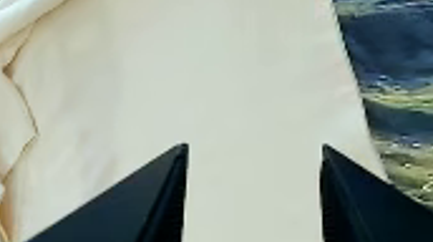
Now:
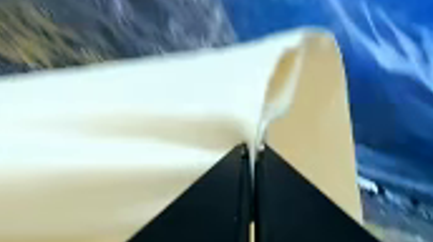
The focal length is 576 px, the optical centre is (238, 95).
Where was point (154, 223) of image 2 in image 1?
on the gripper
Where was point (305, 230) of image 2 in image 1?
on the gripper
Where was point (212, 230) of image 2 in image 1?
on the gripper
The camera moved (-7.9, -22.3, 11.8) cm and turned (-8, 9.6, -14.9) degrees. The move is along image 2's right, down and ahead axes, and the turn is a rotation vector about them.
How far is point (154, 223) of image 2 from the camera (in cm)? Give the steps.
Match in image 1: it moves with the camera, so can't triangulate
Depth: about 11.4 cm
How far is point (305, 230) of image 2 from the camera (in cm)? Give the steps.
Match in image 1: it moves with the camera, so can't triangulate
Depth: about 11.1 cm
